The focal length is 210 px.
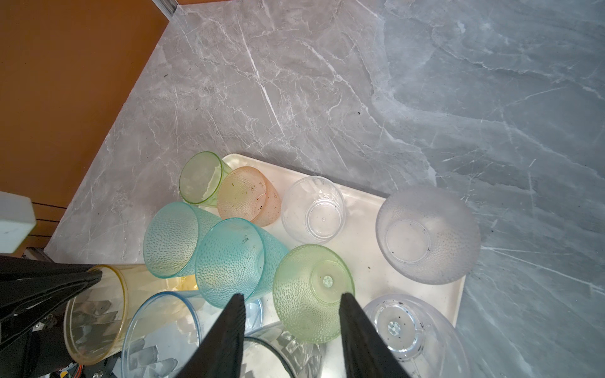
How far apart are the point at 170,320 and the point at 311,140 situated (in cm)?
28.3

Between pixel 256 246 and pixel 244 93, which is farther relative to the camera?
pixel 244 93

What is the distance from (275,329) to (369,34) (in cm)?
44.5

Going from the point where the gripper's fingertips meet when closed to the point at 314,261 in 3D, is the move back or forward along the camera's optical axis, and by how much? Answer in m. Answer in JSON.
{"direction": "forward", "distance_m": 0.105}

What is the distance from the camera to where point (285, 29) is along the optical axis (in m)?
0.457

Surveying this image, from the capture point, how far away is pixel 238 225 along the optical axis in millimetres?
218

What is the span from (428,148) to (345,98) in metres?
0.148

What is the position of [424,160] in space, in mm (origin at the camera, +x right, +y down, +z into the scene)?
(178, -28, 291)

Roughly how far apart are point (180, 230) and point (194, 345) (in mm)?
106

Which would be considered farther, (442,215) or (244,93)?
(244,93)

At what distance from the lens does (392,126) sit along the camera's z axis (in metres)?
0.320

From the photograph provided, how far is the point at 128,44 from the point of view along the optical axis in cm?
60.5

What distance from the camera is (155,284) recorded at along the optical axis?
242 mm

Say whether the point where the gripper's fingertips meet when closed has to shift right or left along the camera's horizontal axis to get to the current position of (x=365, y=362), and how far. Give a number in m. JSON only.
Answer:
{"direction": "right", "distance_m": 0.022}

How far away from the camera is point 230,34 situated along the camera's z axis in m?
0.513

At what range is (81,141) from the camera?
0.558m

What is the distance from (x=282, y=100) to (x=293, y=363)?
364mm

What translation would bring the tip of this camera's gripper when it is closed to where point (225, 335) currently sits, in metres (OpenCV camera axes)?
(-0.022, -0.003, -0.024)

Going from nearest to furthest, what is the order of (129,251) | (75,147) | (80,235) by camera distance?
(129,251) < (80,235) < (75,147)

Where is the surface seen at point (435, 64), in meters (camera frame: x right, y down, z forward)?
(0.216, -0.170, 0.327)

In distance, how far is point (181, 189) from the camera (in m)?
0.305

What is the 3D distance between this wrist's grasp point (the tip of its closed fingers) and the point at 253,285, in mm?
113

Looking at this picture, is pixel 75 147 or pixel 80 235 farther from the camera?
pixel 75 147

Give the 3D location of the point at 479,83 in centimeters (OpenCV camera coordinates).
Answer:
(25.9, -13.0, 29.8)

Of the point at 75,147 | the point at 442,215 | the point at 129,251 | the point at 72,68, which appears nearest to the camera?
the point at 442,215

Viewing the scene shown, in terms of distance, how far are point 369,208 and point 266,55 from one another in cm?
36.4

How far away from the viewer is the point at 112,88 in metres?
0.593
